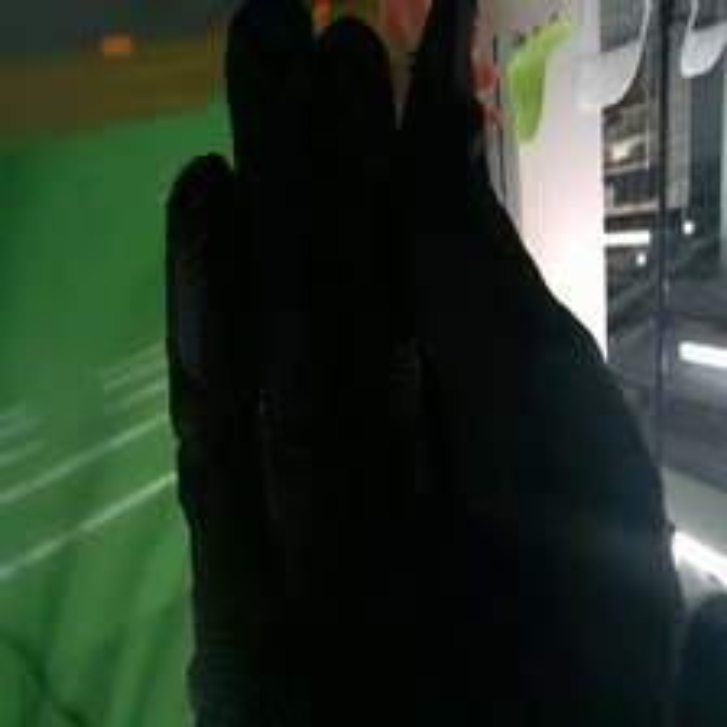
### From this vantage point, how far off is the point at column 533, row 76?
9.0 feet, roughly.

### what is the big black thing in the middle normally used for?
it looks like a gripper or gloved hand, which is used for grasping things.

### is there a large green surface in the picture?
yes, there's a large green surface in view.

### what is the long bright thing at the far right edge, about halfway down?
a bright white light or reflection

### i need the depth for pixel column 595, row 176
Roughly 9.5 feet from the viewpoint.

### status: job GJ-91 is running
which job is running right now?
GJ-91

